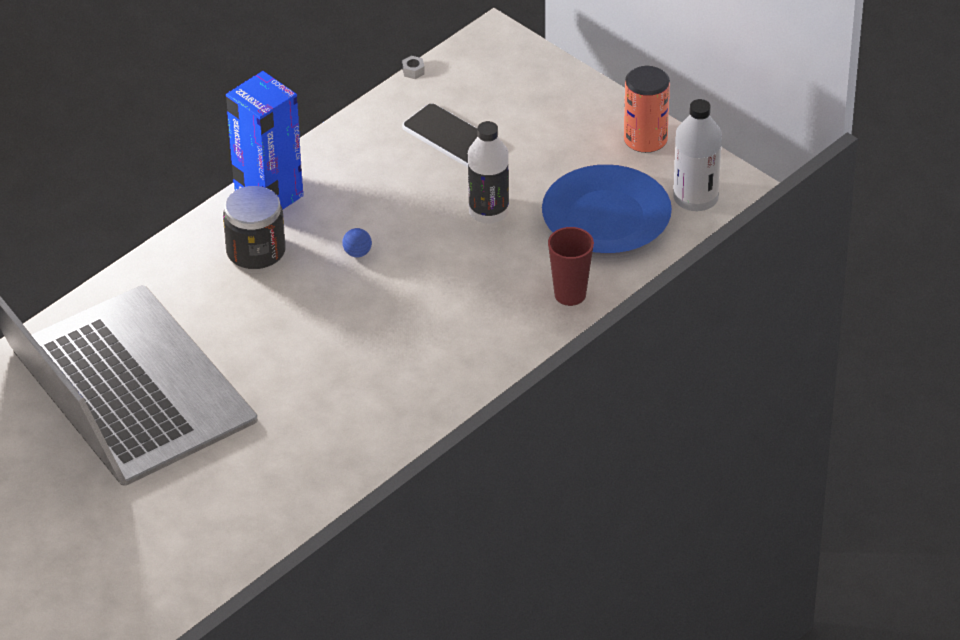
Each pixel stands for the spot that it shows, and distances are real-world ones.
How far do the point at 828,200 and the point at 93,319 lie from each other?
1.069m

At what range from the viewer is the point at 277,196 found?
480.6 centimetres

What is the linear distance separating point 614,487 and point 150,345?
690 millimetres

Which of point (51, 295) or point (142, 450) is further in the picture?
point (51, 295)

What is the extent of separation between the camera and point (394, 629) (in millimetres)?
4499

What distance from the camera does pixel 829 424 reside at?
17.065 feet

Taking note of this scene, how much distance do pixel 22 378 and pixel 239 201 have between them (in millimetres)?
406

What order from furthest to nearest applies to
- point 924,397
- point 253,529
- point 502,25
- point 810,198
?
point 924,397, point 502,25, point 810,198, point 253,529

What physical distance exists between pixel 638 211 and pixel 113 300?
30.70 inches

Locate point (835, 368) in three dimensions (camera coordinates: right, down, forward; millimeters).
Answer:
(545, 74, 5115)

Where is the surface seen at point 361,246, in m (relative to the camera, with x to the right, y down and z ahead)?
(-0.171, -0.106, 4.821)

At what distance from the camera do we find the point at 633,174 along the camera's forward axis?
4946 millimetres

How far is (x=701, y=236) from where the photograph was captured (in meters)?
4.873

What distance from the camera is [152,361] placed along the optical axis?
4.688 metres

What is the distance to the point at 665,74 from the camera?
16.215 ft

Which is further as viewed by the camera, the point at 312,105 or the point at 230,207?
the point at 312,105

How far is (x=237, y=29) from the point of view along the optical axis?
21.862 ft
